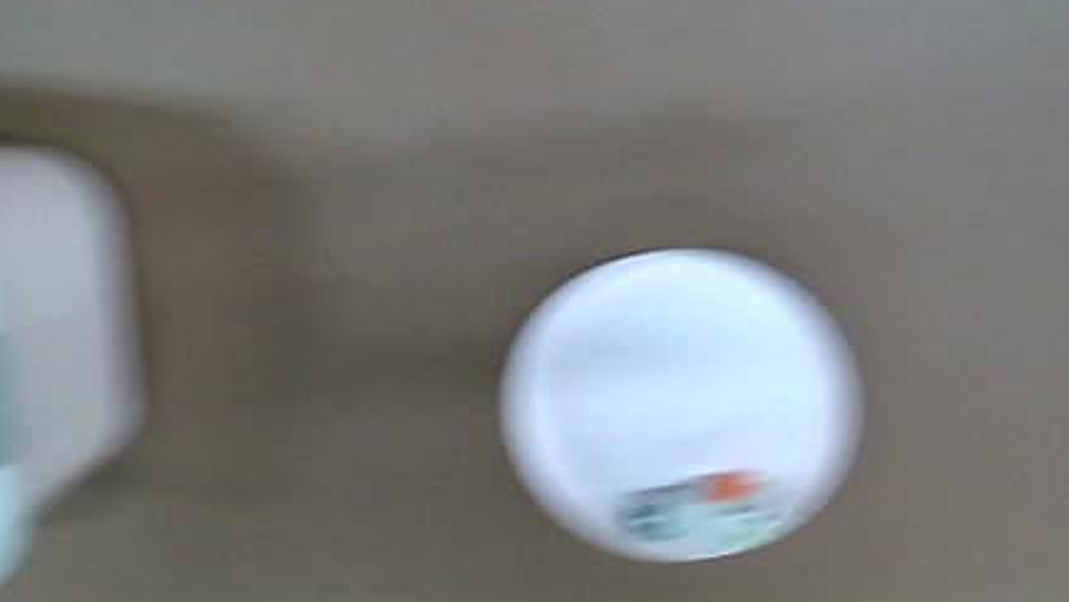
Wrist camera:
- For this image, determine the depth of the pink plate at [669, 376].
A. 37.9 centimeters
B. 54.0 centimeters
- B
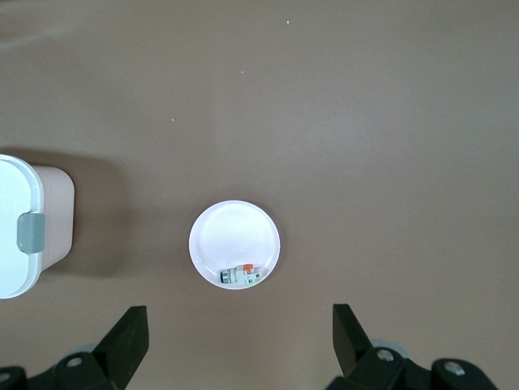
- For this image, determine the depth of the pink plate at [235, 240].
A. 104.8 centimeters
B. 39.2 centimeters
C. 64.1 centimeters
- C
